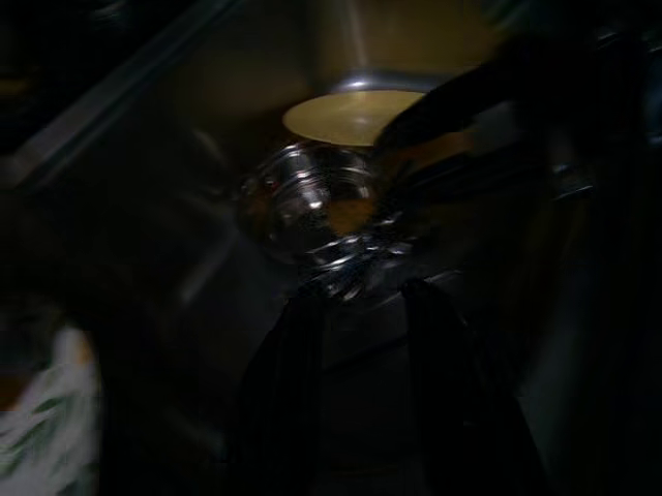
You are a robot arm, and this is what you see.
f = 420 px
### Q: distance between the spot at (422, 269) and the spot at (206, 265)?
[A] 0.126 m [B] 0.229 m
[B] 0.229 m

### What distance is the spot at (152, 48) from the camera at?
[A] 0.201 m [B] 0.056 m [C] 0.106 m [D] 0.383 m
[D] 0.383 m

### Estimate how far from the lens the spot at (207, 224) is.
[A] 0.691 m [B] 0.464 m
[B] 0.464 m

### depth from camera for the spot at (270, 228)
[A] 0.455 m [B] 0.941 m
[A] 0.455 m

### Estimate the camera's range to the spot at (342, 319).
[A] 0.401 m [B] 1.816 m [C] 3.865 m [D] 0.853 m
[A] 0.401 m

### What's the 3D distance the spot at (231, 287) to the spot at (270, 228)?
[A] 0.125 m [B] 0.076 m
[B] 0.076 m

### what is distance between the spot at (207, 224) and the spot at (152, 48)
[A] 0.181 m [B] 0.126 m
[A] 0.181 m

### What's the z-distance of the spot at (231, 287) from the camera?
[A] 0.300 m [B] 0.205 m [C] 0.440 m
[C] 0.440 m

